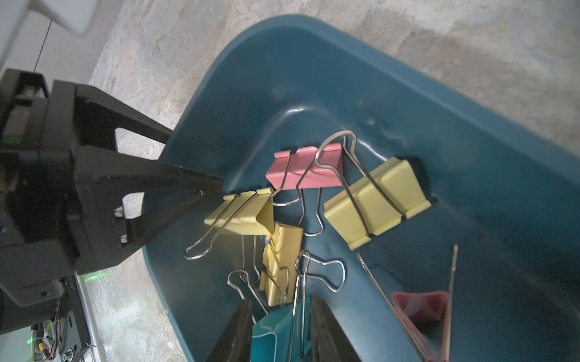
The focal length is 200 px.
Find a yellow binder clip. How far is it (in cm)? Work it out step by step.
Position in the image: (369, 206)
Edge pixels: (326, 201), (400, 160)
Size in pixels = √((400 − 326)² + (201 − 160)²) = 85 px
Real size ≈ 4.7 cm
Distance from the camera = focal length × real size ÷ size in pixels = 200 × 4.7 ÷ 85 = 11.1 cm
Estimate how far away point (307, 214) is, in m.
0.151
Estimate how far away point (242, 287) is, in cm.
15.8
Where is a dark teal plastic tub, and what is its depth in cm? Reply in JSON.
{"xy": [297, 82], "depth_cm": 13.1}
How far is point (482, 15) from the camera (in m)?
0.116
